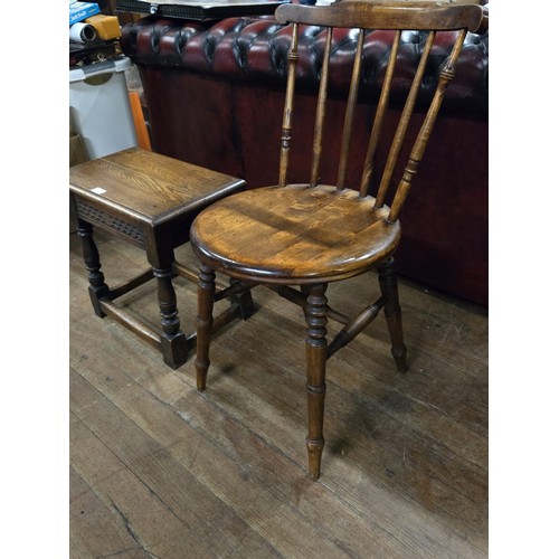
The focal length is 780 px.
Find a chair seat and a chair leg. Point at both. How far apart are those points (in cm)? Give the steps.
Chair seat: at (295, 234), depth ~ 150.4 cm
Chair leg: at (316, 373), depth ~ 148.9 cm
Difference in the image plane ~ 26.9 cm
Depth difference = 150.4 - 148.9 = 1.5 cm
Distance = sqrt(difference in the image plane**2 + depth difference**2) = sqrt(26.9**2 + 1.5**2) = 26.9 cm
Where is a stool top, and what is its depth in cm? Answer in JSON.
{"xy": [150, 186], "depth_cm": 178.8}
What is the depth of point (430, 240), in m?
1.929
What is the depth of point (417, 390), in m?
1.748
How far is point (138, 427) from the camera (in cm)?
170.0
